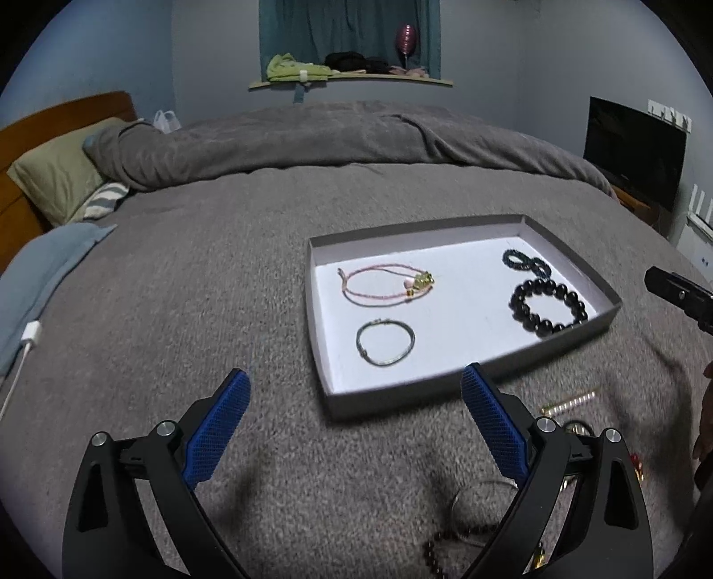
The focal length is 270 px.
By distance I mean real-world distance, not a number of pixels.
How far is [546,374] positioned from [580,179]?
0.87 m

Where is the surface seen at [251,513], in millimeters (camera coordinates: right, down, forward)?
(-60, 125, 110)

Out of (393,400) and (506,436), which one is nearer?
(506,436)

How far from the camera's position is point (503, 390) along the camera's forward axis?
0.17 meters

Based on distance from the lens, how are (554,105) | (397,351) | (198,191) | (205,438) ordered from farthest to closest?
(554,105) → (198,191) → (397,351) → (205,438)

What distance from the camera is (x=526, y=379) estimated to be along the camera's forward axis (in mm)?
173

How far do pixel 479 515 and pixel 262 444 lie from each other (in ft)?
0.46

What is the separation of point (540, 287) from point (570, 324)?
0.05 metres

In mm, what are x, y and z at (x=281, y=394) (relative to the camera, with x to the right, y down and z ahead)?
(-53, 71, 181)

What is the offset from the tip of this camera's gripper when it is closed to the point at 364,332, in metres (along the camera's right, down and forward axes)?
(0.007, -0.003, 0.094)

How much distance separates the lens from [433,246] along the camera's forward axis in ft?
1.05

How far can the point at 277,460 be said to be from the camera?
142 millimetres

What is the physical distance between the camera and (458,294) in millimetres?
254

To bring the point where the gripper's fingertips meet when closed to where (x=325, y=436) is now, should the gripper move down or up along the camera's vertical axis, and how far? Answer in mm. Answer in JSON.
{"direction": "down", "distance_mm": 55}

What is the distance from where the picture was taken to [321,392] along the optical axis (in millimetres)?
183

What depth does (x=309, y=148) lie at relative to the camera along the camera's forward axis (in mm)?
619

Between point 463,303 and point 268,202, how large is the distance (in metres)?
0.38

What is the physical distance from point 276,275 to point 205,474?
0.799ft

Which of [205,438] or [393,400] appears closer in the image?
[205,438]

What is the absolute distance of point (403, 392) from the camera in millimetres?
152

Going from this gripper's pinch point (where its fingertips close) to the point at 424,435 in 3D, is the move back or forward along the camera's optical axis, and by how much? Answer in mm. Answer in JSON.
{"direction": "forward", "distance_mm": 21}

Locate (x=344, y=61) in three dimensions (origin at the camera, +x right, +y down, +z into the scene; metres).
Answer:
(-0.094, -1.834, 1.587)

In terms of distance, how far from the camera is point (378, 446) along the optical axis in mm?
150

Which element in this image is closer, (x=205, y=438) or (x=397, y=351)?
(x=205, y=438)

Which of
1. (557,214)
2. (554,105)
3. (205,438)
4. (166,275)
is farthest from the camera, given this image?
(554,105)

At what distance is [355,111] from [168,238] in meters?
0.92

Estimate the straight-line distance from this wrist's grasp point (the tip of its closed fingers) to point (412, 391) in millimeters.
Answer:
47
